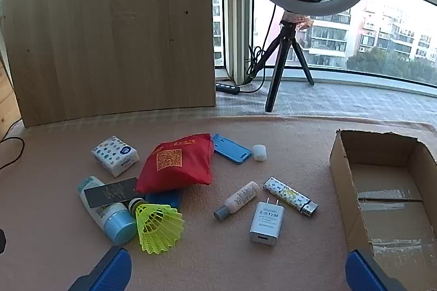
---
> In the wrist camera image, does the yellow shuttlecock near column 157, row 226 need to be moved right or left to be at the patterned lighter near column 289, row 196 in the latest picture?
Right.
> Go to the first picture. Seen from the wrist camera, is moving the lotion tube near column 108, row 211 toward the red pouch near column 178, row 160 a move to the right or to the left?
Right.
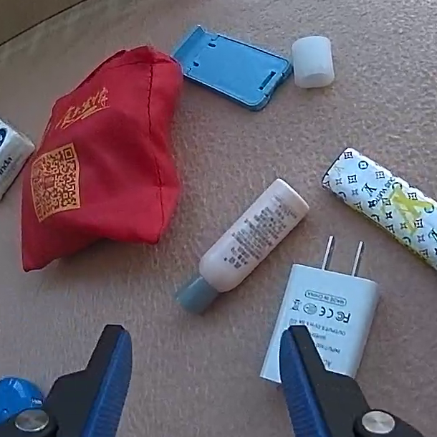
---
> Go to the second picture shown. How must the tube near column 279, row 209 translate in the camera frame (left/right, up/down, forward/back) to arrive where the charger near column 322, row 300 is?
Right 1 cm, down 3 cm and back 3 cm.
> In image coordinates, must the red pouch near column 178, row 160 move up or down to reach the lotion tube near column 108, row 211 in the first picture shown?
Down.
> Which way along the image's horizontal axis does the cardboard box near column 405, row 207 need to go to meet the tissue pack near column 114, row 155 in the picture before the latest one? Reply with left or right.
Left.
